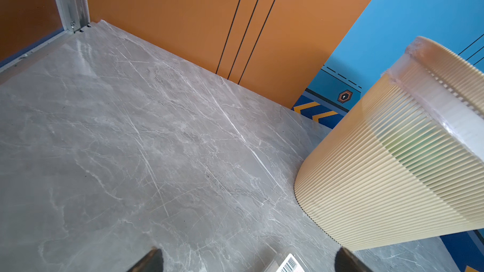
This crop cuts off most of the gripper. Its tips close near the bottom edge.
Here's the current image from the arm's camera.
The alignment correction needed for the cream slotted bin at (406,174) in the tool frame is 211 mm to the right and 39 mm down.
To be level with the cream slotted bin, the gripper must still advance 139 mm.
